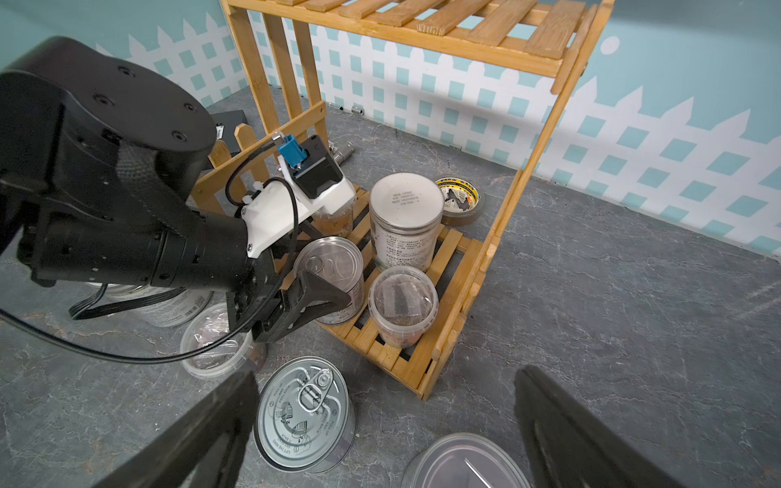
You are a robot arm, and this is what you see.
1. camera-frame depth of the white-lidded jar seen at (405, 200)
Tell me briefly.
Close to 12.2 in.
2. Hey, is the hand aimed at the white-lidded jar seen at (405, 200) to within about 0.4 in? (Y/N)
N.
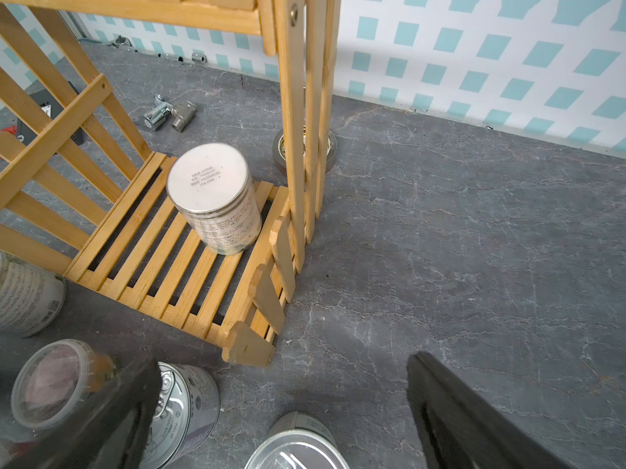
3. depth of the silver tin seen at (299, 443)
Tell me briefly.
Close to 6.7 in.
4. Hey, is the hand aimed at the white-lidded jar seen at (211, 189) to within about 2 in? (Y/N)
N.
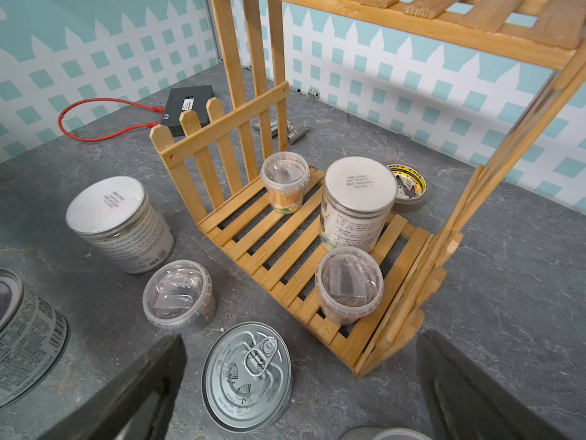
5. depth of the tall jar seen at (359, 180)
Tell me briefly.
Close to 11.4 in.
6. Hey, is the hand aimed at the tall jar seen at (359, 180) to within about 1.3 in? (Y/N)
N.
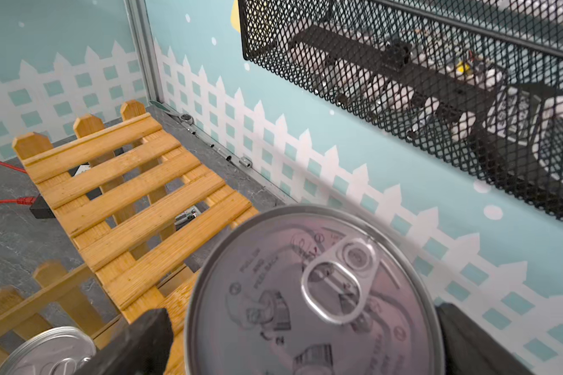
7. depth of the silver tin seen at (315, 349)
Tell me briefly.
Close to 3.2 in.
